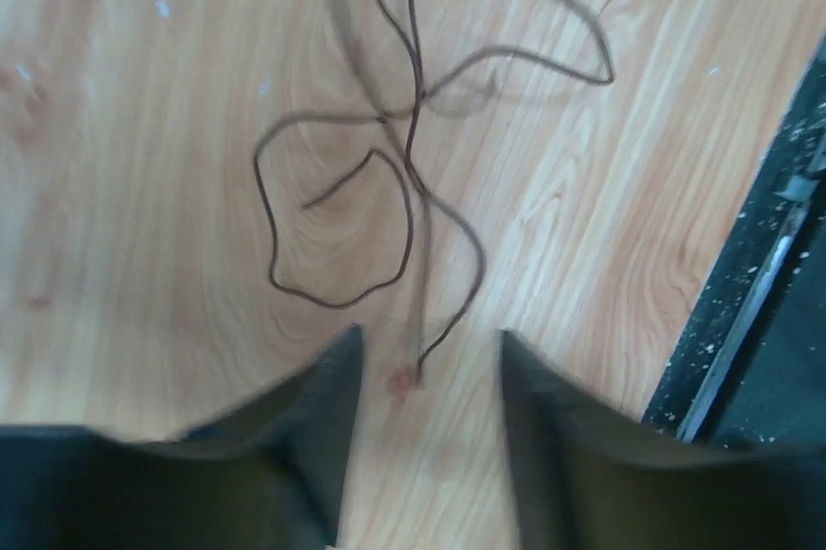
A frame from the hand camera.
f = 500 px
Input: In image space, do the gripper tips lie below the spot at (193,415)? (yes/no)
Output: no
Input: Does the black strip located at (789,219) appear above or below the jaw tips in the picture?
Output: above
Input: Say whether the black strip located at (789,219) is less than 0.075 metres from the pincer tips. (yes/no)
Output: no
